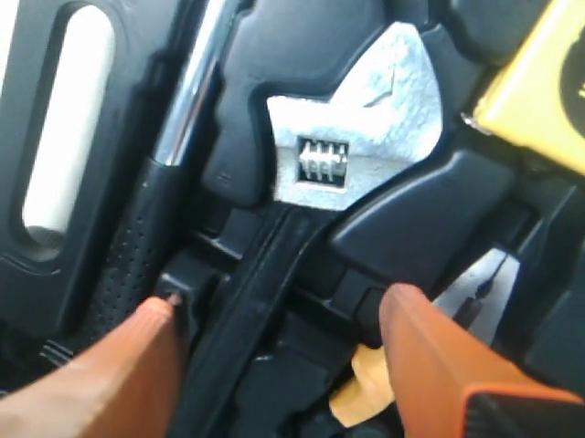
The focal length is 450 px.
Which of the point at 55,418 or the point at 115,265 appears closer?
the point at 55,418

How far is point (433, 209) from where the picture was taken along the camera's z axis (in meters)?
0.152

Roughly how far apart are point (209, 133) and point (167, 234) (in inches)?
1.80

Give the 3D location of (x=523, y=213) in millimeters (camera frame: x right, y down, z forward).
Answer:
(81, 5, 159)

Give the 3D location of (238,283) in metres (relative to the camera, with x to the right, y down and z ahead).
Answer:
(-0.021, 0.033, 0.179)

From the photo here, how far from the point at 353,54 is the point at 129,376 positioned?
112mm

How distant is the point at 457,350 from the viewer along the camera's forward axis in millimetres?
85

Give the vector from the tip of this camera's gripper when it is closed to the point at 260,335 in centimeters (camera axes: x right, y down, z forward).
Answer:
(-1.2, 2.2, 6.0)

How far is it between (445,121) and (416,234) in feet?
0.128

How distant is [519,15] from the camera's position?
5.28 inches

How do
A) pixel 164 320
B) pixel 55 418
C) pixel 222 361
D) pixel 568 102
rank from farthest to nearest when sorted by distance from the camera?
pixel 222 361, pixel 568 102, pixel 164 320, pixel 55 418

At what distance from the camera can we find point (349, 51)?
145 millimetres

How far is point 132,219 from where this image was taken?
0.178m

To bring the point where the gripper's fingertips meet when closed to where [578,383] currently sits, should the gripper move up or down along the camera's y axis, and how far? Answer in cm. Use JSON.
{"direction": "down", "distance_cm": 3.1}

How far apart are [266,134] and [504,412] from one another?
0.115 meters

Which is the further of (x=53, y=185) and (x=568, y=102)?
(x=53, y=185)

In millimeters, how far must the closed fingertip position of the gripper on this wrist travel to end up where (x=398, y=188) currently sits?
61

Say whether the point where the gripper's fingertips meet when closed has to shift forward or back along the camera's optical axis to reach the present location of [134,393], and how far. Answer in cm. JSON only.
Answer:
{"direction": "back", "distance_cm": 3.8}

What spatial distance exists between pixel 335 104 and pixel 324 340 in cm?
9.1

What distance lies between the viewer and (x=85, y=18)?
6.58 inches

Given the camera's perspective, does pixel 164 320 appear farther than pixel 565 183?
No

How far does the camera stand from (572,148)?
0.137 metres

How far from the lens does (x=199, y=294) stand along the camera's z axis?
18.1 cm

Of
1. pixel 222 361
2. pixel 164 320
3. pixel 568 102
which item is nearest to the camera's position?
pixel 164 320

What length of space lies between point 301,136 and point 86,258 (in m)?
0.105

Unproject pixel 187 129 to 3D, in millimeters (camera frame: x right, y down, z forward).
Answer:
(-38, -26, 165)

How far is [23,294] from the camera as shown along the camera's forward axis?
0.660 ft
